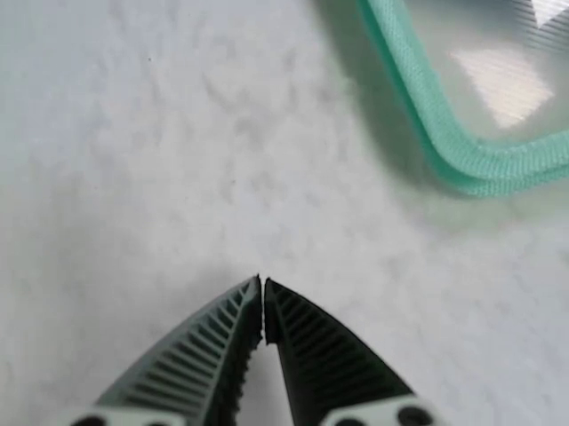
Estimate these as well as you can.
Q: Estimate depth: the spot at pixel (315,365). Report lengths in centimeters. Format: JSON
A: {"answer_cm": 9.3}
Q: Depth of the spot at pixel (156,311) from the viewer, in centimeters? Format: JSON
A: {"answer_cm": 16.5}
Q: Looking at this photo, what's the depth of the spot at pixel (492,252), in centimeters? Format: JSON
A: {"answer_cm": 15.9}
Q: Could you estimate how far the spot at pixel (356,145) is from the camera, in centimeters? Format: JSON
A: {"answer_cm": 17.3}
Q: What's the distance to the spot at pixel (513,127) from the camera position, in centimeters? Format: JSON
A: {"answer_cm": 17.1}
Q: Depth to the spot at pixel (47,157), please. Report lengths in centimeters. Format: JSON
A: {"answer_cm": 18.4}
Q: How far away does the spot at pixel (105,181) sit from the point where this was shot, in centimeters? Format: JSON
A: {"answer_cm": 17.9}
